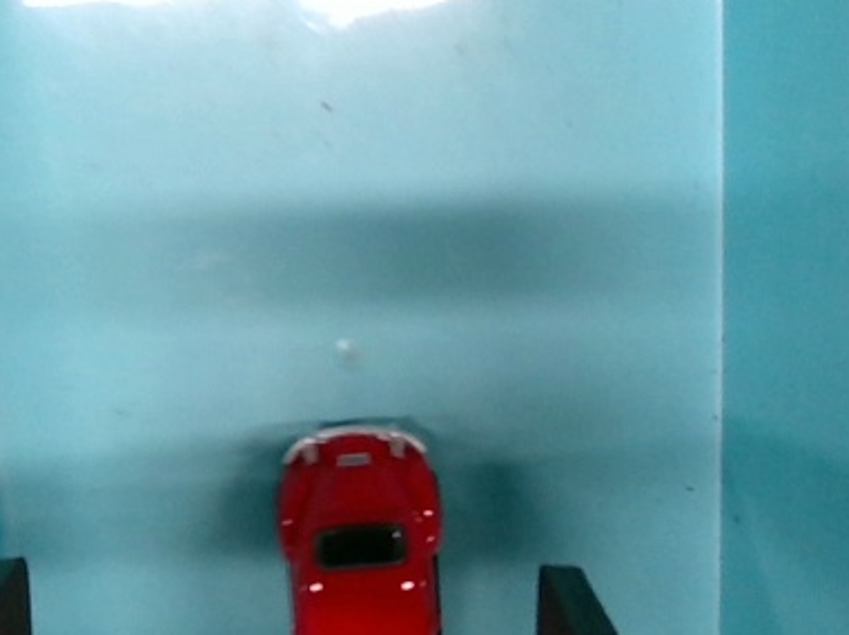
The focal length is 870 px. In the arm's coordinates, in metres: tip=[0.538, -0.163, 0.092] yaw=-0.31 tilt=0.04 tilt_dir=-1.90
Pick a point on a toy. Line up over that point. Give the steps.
Toy: pixel (362, 629)
Where the gripper would land: (309, 425)
Gap right in the image ~ 0.014 m
Gap up in the image ~ -0.043 m
Image right, in the arm's axes = (cos(yaw), sin(yaw)) = (cos(-0.31), sin(-0.31)) = (0.952, -0.305)
Image up, in the arm's axes = (-sin(yaw), cos(yaw)) = (0.305, 0.952)
Move = gap right * image right + gap up * image up = 0.014 * (0.952, -0.305) + (-0.043) * (0.305, 0.952) = (0.000, -0.045) m
Goal = tip + move = (0.538, -0.163) + (0.000, -0.045) = (0.538, -0.208) m
Length of the move = sqrt(0.000**2 + (-0.045)**2) = 0.045 m
Lined up before the move (within 0.02 m)? 0.045 >= 0.02, so no
